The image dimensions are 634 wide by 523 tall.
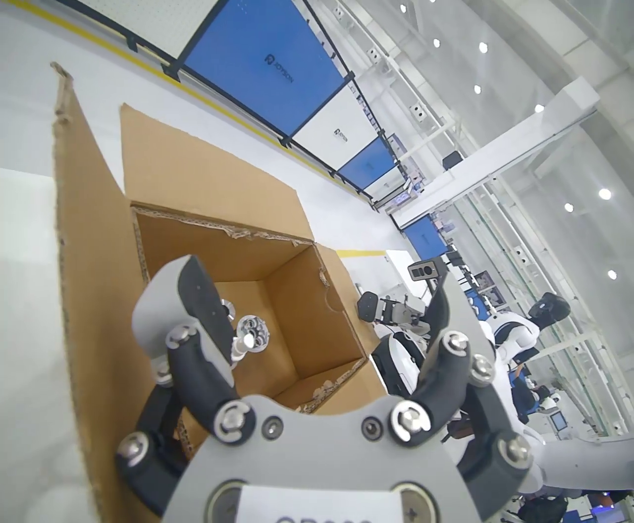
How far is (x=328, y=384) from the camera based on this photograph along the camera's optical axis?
30.9cm

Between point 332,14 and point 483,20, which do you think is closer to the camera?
point 483,20

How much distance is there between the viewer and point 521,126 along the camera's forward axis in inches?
174.48

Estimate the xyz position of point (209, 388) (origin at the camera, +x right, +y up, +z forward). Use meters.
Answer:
(-0.033, -0.036, 0.066)

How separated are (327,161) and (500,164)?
12.461 ft

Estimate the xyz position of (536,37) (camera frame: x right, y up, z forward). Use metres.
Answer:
(3.812, 4.015, 3.631)

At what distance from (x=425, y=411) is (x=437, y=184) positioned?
6474mm

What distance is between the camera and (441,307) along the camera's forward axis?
0.099 m

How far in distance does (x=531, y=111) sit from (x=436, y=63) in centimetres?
257.0

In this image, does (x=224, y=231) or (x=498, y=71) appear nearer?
(x=224, y=231)

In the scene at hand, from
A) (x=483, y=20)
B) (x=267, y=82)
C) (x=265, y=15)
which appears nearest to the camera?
(x=265, y=15)

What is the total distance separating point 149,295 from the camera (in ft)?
0.268

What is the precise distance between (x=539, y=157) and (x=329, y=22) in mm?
5753

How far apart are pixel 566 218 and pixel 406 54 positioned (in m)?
5.598

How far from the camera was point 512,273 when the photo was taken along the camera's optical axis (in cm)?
591.8

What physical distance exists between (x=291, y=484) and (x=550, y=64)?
6651mm

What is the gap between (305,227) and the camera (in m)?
0.449

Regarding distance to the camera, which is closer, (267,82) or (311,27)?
(311,27)

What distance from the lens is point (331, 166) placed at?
387.1cm

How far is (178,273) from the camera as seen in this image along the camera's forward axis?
88 mm

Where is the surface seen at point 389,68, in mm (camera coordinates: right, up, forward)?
(1573, 4700, 5540)

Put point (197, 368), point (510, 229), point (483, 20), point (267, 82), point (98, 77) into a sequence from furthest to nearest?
point (510, 229) → point (483, 20) → point (267, 82) → point (98, 77) → point (197, 368)

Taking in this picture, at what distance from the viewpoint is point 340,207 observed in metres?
3.660
